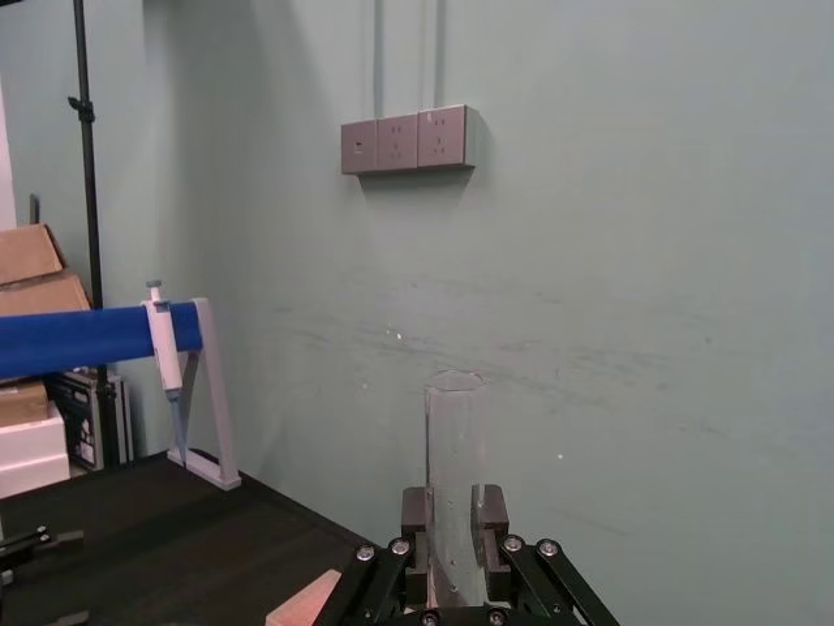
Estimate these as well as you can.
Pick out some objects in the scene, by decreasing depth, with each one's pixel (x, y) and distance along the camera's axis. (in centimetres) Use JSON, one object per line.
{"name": "black electronic device", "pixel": [74, 394], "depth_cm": 159.8}
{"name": "cardboard box", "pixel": [63, 291], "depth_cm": 158.7}
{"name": "cardboard box", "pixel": [31, 251], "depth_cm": 155.3}
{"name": "cardboard box", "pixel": [24, 402], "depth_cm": 151.7}
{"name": "white foam box", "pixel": [33, 455], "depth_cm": 149.2}
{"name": "cardboard box", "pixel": [17, 479], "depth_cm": 147.0}
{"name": "cardboard box", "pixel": [20, 444], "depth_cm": 146.9}
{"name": "wall power socket", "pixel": [439, 137], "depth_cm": 79.1}
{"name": "blue and white rack", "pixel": [39, 344], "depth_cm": 58.2}

